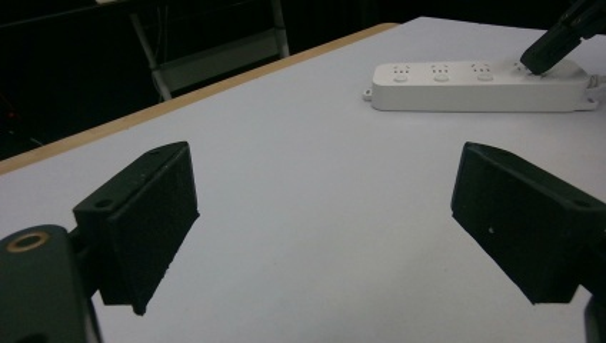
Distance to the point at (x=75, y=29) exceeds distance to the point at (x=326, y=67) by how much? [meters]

Depth-wise, the point at (x=75, y=29) exceeds the point at (x=326, y=67) by 1.061 meters.

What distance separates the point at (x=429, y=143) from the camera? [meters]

The camera's distance to the point at (x=429, y=143) comes out to 0.296 meters.

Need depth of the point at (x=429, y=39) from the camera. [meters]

The depth of the point at (x=429, y=39) is 0.549 meters.

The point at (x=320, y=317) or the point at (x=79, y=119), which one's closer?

Of the point at (x=79, y=119) and the point at (x=320, y=317), the lower depth value goes to the point at (x=320, y=317).

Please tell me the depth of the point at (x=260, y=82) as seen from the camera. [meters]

Looking through the camera, the point at (x=260, y=82) is about 0.486 meters away.

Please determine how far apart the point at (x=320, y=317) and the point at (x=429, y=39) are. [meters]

The real-world distance between the point at (x=320, y=317) and the point at (x=429, y=39) is approximately 0.535 meters.

